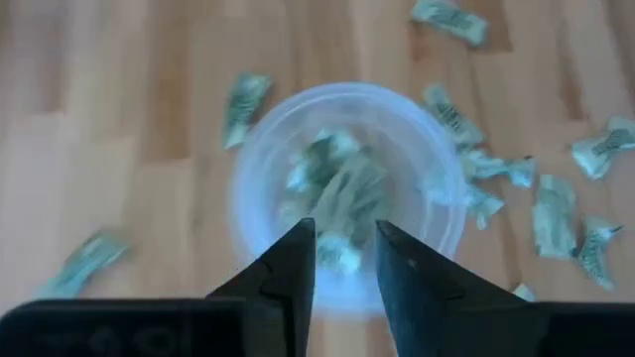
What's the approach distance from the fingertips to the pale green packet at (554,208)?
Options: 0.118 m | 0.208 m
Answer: 0.118 m
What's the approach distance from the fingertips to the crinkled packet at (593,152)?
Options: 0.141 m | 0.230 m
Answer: 0.141 m
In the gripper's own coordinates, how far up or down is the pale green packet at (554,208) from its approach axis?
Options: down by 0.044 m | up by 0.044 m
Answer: down by 0.044 m
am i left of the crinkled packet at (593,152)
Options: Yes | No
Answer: Yes
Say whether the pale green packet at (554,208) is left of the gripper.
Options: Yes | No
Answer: No
